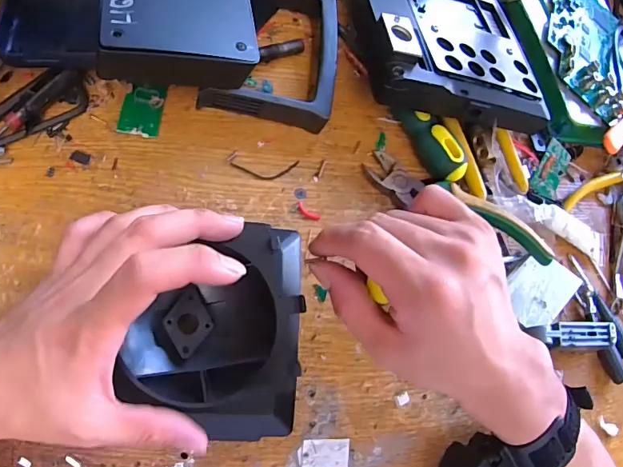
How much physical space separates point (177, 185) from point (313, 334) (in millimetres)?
130

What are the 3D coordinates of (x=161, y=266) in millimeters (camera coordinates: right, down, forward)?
(-62, 14, 199)

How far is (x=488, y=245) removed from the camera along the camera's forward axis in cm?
25.6

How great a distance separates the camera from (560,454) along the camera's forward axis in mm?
257

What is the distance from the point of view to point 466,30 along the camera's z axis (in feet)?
1.162

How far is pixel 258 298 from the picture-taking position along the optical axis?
0.263 metres

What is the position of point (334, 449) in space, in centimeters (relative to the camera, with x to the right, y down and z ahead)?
(2.1, 13.5, 29.3)

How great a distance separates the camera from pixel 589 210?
1.330 feet

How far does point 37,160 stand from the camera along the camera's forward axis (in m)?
0.289

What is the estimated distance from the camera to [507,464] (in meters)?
0.278

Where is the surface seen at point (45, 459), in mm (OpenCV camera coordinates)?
(-153, 140, 243)

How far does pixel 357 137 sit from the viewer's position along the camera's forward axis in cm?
35.6

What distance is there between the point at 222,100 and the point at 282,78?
0.059 m

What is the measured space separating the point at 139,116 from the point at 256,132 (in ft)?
0.265

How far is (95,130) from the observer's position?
0.999 feet
